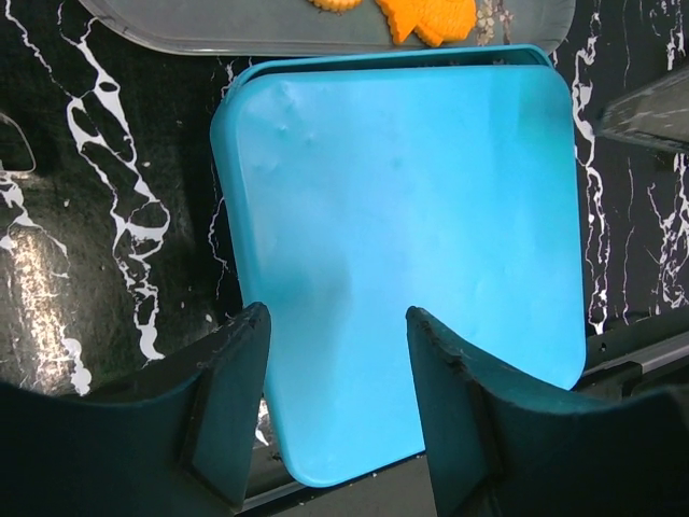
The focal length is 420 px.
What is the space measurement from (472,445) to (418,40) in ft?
0.78

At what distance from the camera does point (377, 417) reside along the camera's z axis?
0.649 ft

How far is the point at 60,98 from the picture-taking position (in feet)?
0.61

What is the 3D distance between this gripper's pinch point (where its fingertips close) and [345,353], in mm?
43

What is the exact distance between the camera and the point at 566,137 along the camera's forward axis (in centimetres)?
22.2

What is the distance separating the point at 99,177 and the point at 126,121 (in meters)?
0.03

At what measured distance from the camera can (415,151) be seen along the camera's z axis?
18.5 cm

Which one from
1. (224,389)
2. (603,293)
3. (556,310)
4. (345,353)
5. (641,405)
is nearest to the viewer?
(641,405)

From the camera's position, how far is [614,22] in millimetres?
332

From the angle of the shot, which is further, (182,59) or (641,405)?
(182,59)

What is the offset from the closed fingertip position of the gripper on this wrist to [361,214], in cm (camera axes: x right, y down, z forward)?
(0.8, -4.0, 3.0)

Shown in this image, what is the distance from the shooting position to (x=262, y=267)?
167mm

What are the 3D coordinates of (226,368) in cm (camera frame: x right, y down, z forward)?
(-2.6, 2.3, 9.2)

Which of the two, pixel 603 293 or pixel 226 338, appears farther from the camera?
pixel 603 293

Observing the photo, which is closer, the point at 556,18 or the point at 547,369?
the point at 547,369

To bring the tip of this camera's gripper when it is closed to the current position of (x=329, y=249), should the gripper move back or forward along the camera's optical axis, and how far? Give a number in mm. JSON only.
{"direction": "forward", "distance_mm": 27}

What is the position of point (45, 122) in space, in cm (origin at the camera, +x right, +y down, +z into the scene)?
(-13.4, -6.2, 18.5)

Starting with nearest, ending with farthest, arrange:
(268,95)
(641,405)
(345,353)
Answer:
(641,405) → (268,95) → (345,353)

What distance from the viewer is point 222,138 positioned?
0.530ft

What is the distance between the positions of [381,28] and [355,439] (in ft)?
0.73

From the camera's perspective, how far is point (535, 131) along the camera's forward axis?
212mm

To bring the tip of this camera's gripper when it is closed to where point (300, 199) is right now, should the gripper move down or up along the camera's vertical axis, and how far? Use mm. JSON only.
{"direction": "up", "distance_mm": 44}

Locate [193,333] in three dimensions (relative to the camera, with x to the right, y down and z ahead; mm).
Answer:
(-80, 37, 220)

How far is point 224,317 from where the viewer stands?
0.742 feet

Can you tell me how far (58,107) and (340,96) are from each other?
0.421 ft

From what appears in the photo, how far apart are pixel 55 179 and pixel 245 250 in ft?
0.33

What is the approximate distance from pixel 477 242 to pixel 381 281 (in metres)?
0.06
